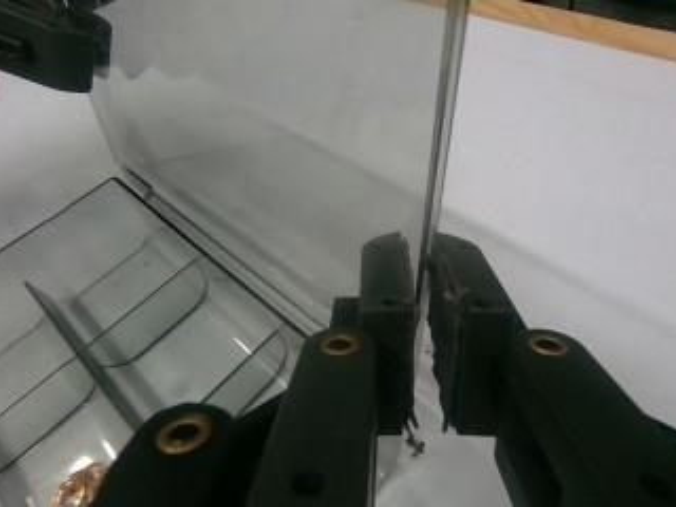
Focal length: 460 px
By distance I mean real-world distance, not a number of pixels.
direct distance the spot at <36, 68>–the spot at <537, 117> ... 25.0 centimetres.
the spot at <70, 231> distance to camera ... 22.3 centimetres.
the spot at <28, 387> z distance from camera ... 21.4 centimetres.
